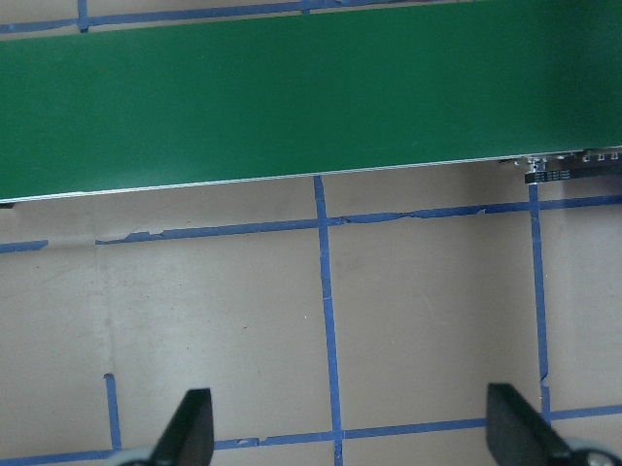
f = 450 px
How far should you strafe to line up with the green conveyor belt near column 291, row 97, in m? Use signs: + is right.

-0.034

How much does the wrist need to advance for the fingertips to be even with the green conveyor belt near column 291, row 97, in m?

0.286

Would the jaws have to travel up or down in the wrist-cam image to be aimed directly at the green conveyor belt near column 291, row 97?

up

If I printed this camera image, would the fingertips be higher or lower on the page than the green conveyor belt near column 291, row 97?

lower

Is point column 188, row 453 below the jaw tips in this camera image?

yes

